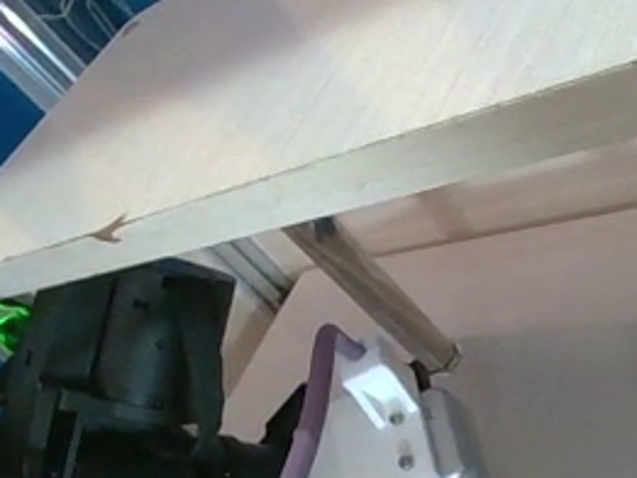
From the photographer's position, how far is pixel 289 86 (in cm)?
28.1

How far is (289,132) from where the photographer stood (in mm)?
253

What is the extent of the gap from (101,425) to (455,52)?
0.701 feet

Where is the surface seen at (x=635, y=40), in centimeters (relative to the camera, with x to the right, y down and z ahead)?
(5.7, -3.6, 17.0)

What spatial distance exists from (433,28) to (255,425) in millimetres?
657

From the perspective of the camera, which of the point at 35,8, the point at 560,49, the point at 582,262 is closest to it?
the point at 560,49

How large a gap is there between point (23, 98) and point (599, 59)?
0.807 metres

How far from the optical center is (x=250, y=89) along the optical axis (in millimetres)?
302

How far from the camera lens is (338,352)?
375mm

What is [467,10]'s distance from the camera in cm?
23.3

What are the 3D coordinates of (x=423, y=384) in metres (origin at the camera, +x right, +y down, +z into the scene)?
(0.043, 0.059, 0.387)

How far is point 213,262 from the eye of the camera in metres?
1.008

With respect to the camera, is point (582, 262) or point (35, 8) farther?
point (35, 8)

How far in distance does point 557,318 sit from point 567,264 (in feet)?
0.479

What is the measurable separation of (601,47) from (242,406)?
0.754 metres

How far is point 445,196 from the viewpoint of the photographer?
0.835m

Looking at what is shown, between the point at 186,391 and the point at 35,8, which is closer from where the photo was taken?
the point at 186,391

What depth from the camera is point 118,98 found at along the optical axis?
41.6cm

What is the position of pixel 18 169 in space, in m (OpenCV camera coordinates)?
(-0.133, -0.030, 0.449)

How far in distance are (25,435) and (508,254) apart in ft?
1.662

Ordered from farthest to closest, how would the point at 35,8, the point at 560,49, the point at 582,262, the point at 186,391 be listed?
the point at 35,8, the point at 582,262, the point at 186,391, the point at 560,49

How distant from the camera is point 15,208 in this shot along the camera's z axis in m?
0.398
